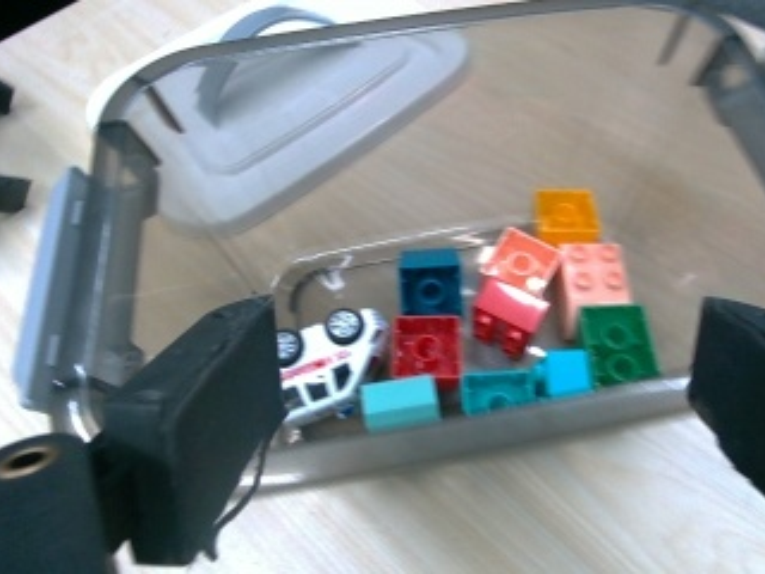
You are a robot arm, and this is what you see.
From the camera's view, does the small toy car located at column 328, row 352 sit to the right or to the left of the green brick located at column 613, row 333?
Answer: Left.
if the fingers only open to 0.053 m, is the blue brick located at column 426, row 266 narrow enough for them? (Y/N)
Answer: Y.
How must the blue brick located at column 426, row 266 translate in the camera frame (left/right, up/down, forward/back) to arrive where the teal brick located at column 493, row 388 is?
Answer: Right 0.031 m, then down 0.057 m, then back 0.021 m.
